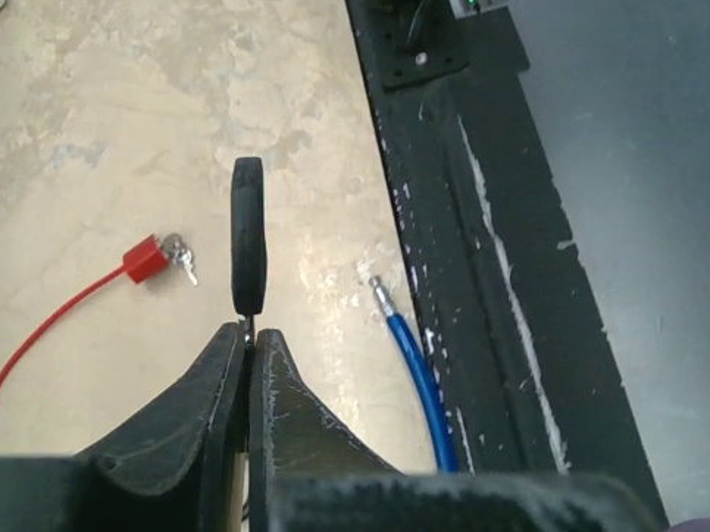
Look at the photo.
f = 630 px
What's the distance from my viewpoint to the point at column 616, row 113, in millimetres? It's 469 millimetres away.
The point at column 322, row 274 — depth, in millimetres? Around 467 millimetres.
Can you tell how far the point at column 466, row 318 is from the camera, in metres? About 0.436 metres from the camera.
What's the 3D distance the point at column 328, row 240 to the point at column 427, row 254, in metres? Roughly 0.074 metres.
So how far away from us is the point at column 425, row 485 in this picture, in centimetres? I'd say 3.4 centimetres.
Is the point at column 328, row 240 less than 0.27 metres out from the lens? No
